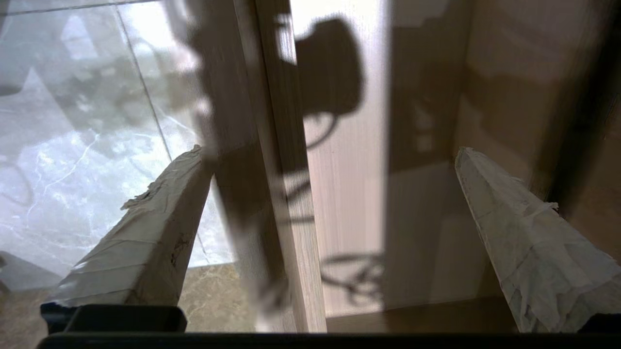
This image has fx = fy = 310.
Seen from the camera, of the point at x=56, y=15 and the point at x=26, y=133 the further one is the point at x=26, y=133.
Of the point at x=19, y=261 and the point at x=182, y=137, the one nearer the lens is the point at x=182, y=137.
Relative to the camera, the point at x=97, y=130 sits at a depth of 23 in.
